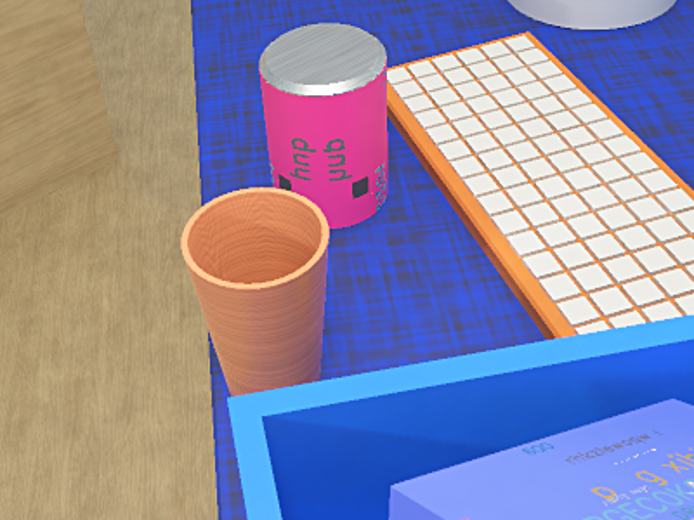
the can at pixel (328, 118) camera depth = 55.1 cm.
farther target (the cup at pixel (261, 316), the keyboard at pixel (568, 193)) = The keyboard.
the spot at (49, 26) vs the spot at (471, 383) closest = The spot at (471, 383).
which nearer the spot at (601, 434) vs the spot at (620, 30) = The spot at (601, 434).
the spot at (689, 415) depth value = 38.2 cm.
